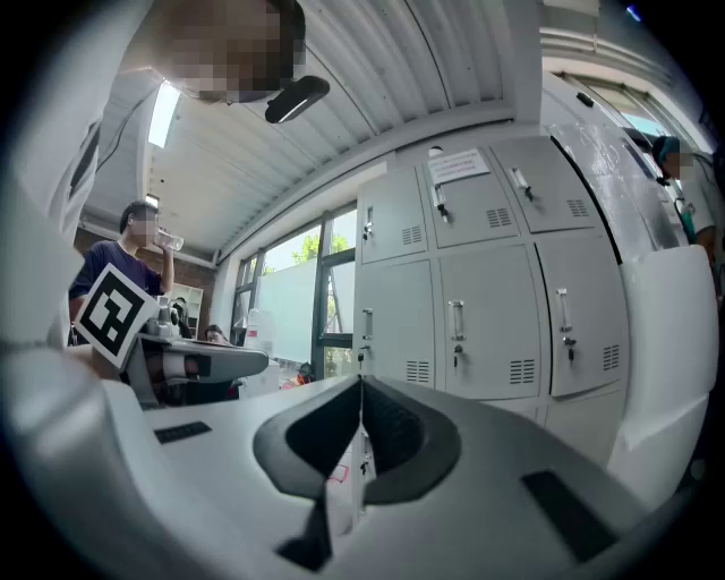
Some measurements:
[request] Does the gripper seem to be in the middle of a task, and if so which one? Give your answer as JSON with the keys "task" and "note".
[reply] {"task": null, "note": "No clear task is under way; the gripper's jaws look empty and their tips are together."}
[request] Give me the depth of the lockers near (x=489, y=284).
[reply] 0.41m.
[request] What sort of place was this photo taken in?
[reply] It was taken indoors, in a bright room with large windows and a ridged white ceiling.
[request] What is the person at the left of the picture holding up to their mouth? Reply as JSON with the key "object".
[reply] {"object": "clear bottle"}
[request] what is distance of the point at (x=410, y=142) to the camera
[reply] 1.25m.
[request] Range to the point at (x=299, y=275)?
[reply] 2.18m.
